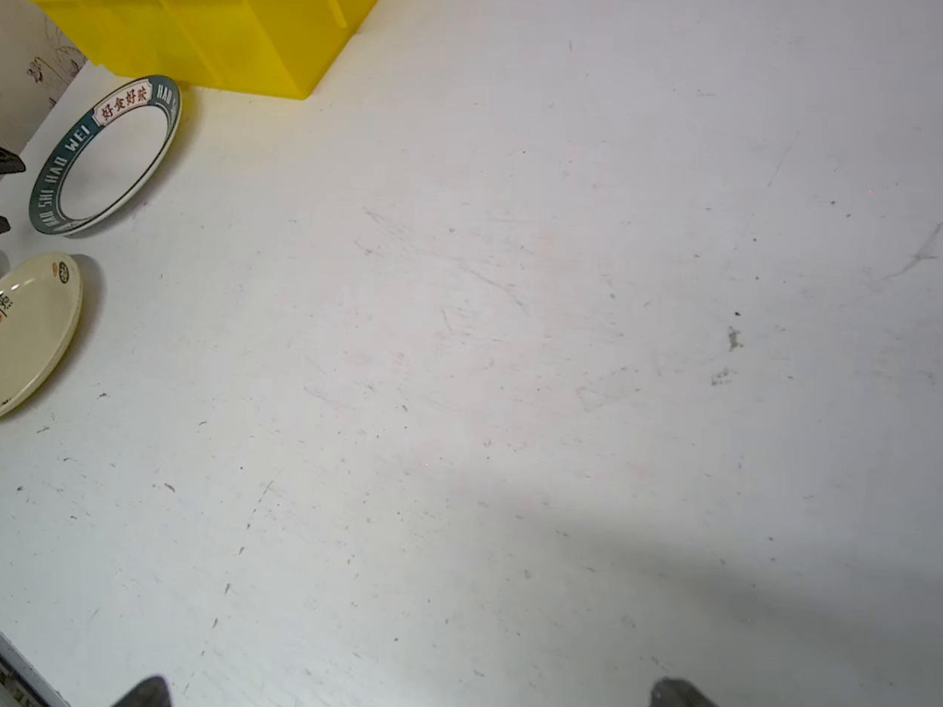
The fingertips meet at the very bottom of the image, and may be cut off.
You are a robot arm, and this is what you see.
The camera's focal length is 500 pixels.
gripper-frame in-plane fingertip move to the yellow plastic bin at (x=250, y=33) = Left 10.8 cm / up 15.6 cm.
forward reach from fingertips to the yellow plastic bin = 38.1 cm.
